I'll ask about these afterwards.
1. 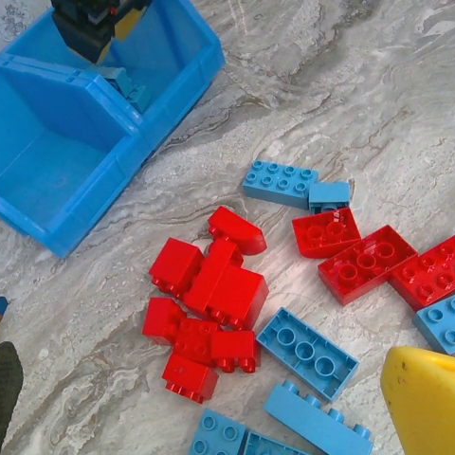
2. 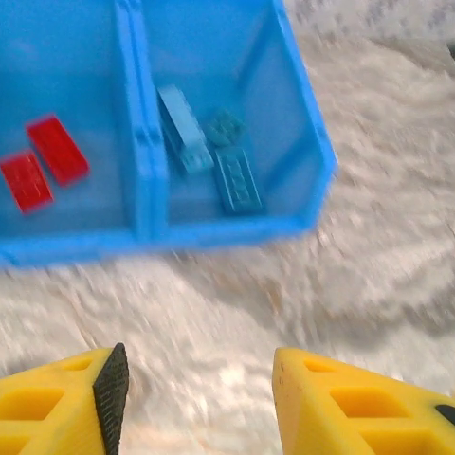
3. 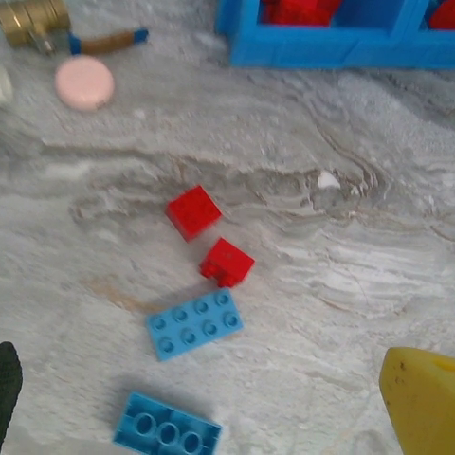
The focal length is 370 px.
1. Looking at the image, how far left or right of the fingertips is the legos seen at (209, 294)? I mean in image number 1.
1.1cm to the right
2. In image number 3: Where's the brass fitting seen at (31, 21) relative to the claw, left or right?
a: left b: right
a
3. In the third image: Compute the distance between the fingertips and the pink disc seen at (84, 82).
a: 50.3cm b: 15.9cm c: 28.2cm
c
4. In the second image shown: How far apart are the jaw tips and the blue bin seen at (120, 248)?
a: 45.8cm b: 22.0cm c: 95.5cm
b
